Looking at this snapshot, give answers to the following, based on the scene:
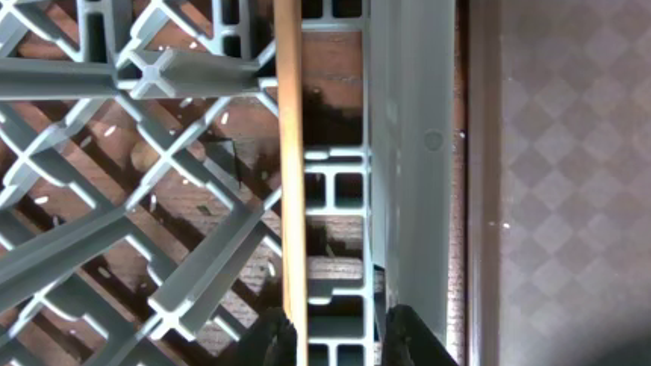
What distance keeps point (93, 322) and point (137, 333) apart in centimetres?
1.7

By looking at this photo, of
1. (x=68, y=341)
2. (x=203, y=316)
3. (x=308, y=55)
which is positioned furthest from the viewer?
(x=68, y=341)

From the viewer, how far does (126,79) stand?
0.574 feet

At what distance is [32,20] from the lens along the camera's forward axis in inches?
6.60

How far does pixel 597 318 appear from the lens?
19.4 centimetres

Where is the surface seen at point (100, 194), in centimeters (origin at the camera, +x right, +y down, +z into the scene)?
(-8.6, 0.4, 18.9)

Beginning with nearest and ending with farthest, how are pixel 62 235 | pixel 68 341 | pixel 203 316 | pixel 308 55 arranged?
pixel 203 316 < pixel 62 235 < pixel 308 55 < pixel 68 341

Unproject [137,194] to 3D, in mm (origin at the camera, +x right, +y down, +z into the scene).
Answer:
(-70, 4, 184)

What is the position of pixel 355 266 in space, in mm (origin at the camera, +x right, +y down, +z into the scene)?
(11, 32, 188)

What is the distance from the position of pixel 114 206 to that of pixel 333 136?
8.8cm

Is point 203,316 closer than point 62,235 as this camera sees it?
Yes

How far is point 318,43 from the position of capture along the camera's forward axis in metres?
0.17

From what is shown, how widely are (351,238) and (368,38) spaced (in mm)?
73

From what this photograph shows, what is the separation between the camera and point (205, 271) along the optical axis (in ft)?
0.41

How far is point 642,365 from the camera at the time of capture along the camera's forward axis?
197 mm

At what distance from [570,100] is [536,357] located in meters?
0.10

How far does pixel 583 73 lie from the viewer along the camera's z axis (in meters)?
0.17

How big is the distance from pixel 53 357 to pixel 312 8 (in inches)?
6.94

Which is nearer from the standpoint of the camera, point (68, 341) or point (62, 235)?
point (62, 235)

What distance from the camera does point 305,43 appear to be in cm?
17.4

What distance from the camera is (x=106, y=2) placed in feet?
0.55

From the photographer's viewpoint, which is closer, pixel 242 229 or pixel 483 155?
pixel 242 229

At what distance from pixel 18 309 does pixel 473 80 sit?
20.3 cm
